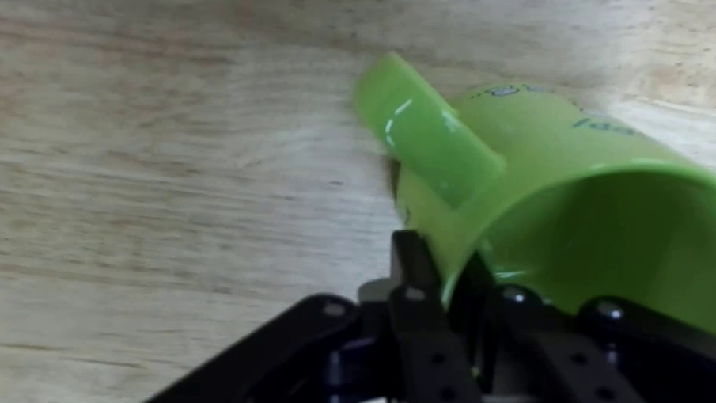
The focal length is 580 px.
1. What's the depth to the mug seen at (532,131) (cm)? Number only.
15.5
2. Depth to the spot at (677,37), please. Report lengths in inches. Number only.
8.5
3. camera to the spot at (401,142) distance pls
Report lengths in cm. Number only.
15.0
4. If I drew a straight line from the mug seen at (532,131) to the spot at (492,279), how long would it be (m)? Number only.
0.042
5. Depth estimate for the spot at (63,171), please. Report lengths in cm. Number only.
22.4
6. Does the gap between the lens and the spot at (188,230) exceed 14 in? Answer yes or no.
no
